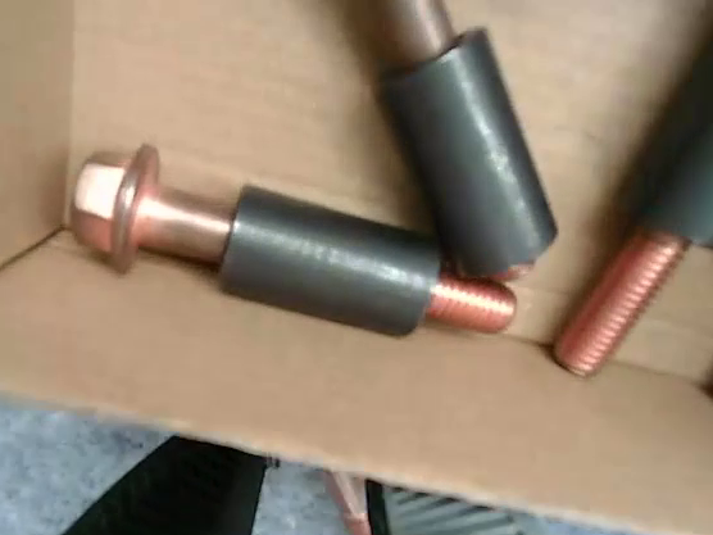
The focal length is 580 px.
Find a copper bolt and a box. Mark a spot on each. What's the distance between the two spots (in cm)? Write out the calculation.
Copper bolt: pixel (634, 276), depth: about 10.1 cm
Box: pixel (249, 90), depth: about 9.6 cm
Difference in the image plane: about 7.3 cm
Depth difference = 10.1 - 9.6 = 0.5 cm
Distance = sqrt(difference in the image plane^2 + depth difference^2) = sqrt(7.3^2 + 0.5^2) = 7.3 cm
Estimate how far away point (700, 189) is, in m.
0.090
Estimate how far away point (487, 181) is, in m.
0.088
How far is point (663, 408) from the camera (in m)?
0.106
